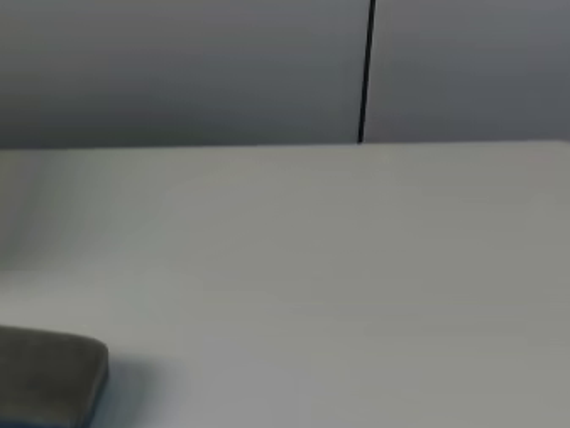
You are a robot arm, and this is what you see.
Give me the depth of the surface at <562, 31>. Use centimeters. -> 78.3 centimeters.
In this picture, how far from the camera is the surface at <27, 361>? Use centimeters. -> The depth is 53.0 centimeters.
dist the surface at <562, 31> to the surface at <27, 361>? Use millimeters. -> Approximately 476 millimeters.
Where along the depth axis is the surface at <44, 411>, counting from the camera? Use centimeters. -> The camera is 51.0 centimeters from the surface at <44, 411>.
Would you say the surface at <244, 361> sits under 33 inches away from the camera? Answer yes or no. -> Yes.
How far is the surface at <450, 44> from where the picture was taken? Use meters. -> Looks like 0.785 meters.
